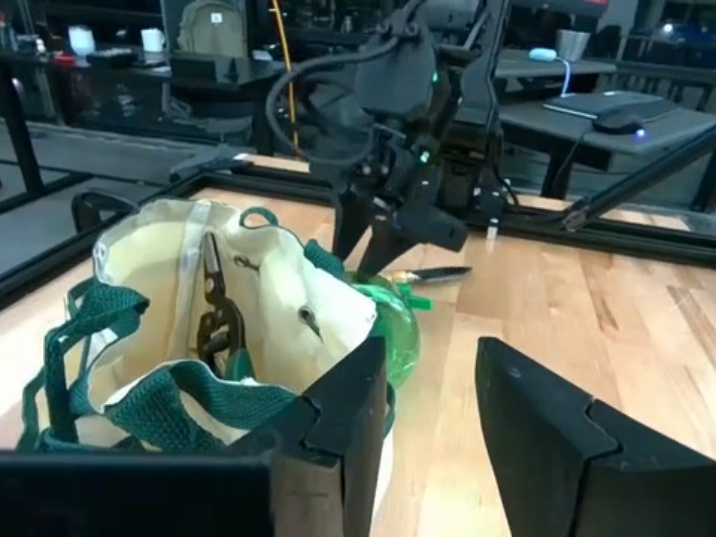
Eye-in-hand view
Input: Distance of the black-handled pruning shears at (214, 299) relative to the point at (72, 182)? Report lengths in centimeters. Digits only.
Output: 310.2
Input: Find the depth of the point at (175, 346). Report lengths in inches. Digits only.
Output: 12.0
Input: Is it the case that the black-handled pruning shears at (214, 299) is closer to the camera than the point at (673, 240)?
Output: yes
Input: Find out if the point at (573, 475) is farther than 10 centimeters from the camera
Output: no
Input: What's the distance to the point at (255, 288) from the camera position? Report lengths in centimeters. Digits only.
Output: 28.4
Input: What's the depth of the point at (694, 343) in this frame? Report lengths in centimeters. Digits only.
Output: 43.9
